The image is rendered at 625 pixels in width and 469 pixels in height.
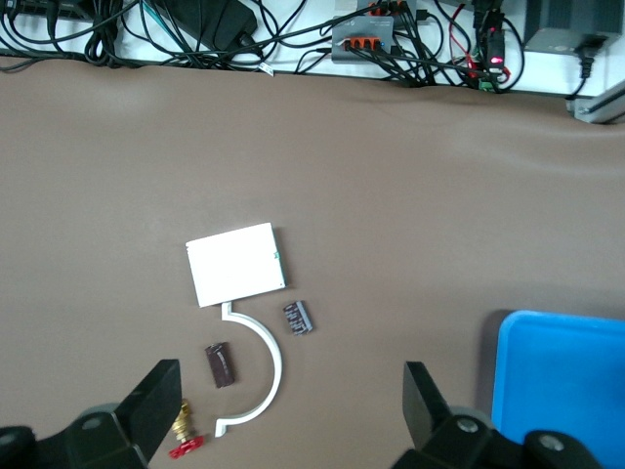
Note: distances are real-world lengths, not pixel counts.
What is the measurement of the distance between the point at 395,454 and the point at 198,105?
0.627 metres

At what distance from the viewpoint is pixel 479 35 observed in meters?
0.591

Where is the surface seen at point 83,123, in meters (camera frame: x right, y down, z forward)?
(-0.382, -0.189, 0.617)

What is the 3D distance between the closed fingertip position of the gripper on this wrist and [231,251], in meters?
0.412

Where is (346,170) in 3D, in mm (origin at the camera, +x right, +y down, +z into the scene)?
(48, -107, 598)

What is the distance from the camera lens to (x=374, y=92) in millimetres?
605

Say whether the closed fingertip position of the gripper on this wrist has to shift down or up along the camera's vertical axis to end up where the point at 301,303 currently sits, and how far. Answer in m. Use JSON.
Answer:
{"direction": "down", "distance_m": 0.038}

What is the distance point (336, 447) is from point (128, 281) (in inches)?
16.22

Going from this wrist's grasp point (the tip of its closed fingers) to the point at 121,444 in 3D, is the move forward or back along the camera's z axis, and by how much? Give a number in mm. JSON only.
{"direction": "back", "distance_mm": 72}

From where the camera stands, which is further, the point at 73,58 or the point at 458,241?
the point at 73,58

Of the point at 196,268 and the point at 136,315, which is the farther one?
the point at 136,315

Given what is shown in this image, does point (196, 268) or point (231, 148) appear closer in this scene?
point (196, 268)

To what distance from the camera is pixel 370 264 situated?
1.926 ft

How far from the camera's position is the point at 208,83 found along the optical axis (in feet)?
2.018

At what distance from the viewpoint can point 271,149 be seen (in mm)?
604

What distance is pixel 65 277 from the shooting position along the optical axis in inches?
23.65

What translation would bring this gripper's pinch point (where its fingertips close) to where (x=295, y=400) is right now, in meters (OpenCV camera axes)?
(-0.021, 0.185, 0.413)

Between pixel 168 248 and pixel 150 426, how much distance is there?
1.670 feet

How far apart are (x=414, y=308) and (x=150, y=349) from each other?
41.5 cm

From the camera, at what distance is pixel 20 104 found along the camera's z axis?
623mm

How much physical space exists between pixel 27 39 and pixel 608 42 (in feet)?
3.011

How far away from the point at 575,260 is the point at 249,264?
497 millimetres

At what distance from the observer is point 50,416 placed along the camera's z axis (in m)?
0.587

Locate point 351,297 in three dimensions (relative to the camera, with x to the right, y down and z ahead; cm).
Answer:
(5.5, 9.1, 58.5)

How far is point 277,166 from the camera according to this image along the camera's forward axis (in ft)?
1.974
